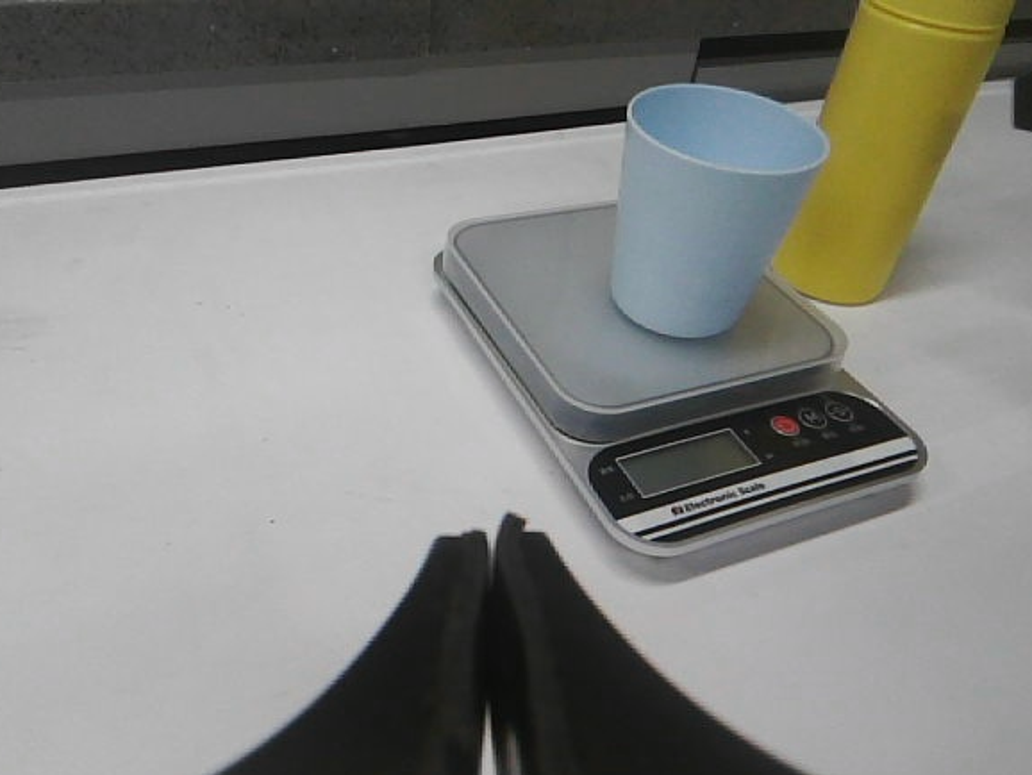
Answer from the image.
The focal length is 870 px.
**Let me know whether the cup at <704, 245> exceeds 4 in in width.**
No

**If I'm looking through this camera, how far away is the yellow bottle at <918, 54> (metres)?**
0.386 m from the camera.

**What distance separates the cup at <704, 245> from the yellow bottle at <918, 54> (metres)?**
0.151 m or so.

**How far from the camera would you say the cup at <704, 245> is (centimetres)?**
It's about 33.2 cm away.

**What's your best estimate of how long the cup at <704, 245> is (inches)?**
Somewhere around 3.9 in.

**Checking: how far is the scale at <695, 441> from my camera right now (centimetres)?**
Looks like 34.7 cm.

